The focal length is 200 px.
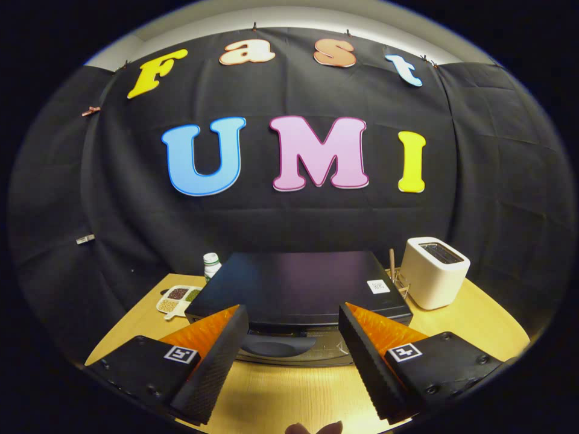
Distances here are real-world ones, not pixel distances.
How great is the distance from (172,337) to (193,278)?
0.66 meters

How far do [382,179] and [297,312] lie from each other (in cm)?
69.8

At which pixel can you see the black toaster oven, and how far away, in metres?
(296, 287), 0.294 metres

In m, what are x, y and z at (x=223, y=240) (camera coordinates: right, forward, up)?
(-0.257, 0.734, -0.101)

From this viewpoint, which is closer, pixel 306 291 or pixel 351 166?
pixel 306 291

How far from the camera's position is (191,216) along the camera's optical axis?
70.4 cm

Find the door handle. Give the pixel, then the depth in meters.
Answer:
(278, 346), 0.188 meters

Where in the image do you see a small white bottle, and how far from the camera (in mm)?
(212, 263), 430 mm

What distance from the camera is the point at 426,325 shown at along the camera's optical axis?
0.33m

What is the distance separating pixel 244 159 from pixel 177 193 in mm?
303

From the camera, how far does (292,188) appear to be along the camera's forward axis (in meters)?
0.71

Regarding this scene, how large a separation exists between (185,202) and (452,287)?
3.040ft

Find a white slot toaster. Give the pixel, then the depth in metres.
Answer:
(435, 270), 0.363 metres

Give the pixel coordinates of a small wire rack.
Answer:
(400, 283)

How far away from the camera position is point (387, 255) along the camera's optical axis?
0.81 metres

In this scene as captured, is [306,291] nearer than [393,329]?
No

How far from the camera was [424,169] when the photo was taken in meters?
0.74

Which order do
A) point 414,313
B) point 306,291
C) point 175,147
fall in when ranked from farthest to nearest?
1. point 175,147
2. point 414,313
3. point 306,291

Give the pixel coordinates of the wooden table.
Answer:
[291,398]

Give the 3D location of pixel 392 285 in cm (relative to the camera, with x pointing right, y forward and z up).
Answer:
(16.4, 26.8, -12.5)

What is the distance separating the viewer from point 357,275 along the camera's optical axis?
1.021 feet

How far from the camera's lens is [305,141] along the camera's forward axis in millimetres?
677

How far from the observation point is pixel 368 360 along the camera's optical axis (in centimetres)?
6.6
